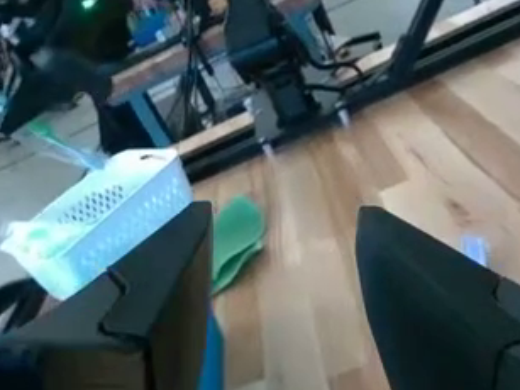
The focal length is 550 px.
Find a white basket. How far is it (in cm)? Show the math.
Pixel: (122, 221)
Edge pixels: (28, 270), (180, 164)
Apparent size = √((180 − 28)² + (270 − 164)²) = 185 px
Physical size ≈ 19.4 cm
Distance = focal length × physical size ÷ apparent size = 550 × 19.4 ÷ 185 = 57.7 cm
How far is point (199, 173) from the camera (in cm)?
75.2
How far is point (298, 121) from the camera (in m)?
0.724
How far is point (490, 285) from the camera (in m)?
0.072
